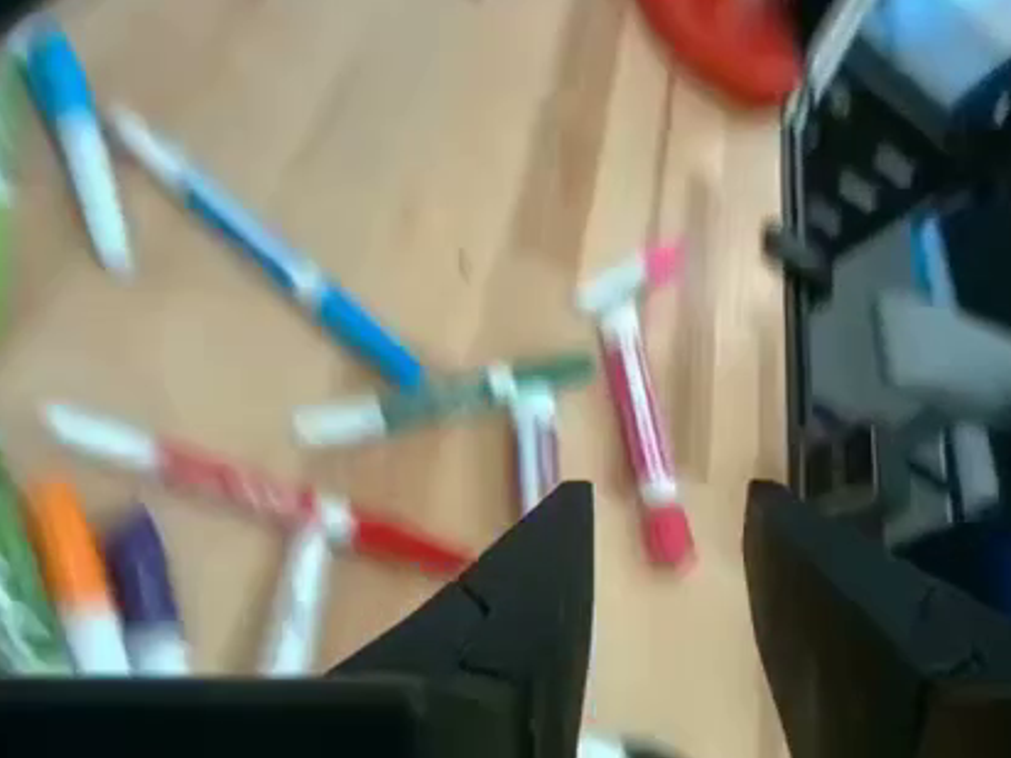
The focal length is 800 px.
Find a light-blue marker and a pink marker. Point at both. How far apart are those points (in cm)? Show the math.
Light-blue marker: at (288, 266), depth ≈ 28.4 cm
Pink marker: at (649, 268), depth ≈ 40.2 cm
Difference across the image ≈ 13.7 cm
Depth difference = 40.2 − 28.4 = 11.8 cm
Straight-line distance = √(difference across the image² + depth difference²) = √(13.7² + 11.8²) = 18.1 cm
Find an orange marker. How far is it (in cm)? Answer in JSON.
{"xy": [60, 526], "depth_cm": 20.8}
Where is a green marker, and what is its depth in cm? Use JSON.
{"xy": [359, 420], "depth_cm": 27.8}
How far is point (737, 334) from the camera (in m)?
0.439
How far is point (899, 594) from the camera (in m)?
0.072
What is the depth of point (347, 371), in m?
0.289
